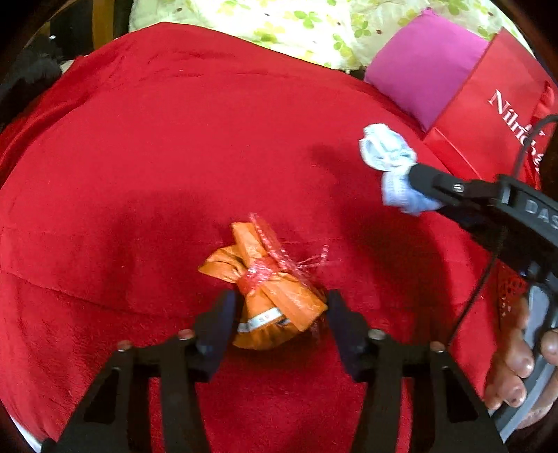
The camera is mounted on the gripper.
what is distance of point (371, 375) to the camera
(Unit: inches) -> About 2.4 inches
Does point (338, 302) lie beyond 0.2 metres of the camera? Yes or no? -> No
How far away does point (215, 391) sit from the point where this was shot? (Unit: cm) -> About 9.1 centimetres
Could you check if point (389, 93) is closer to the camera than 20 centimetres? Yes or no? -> No
